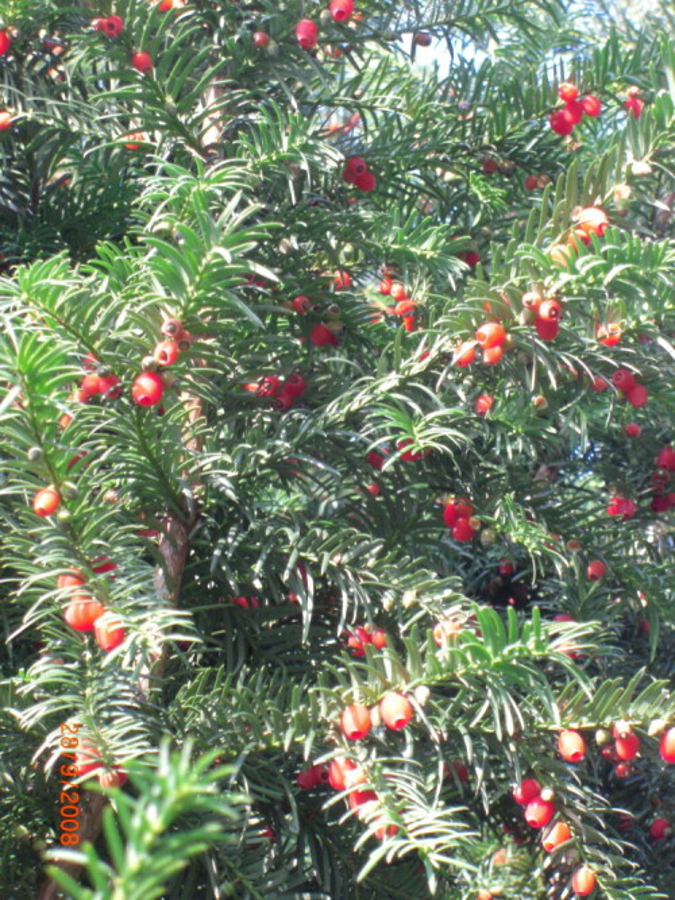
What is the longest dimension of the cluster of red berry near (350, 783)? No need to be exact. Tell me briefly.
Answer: Around 4 centimeters, longest side.
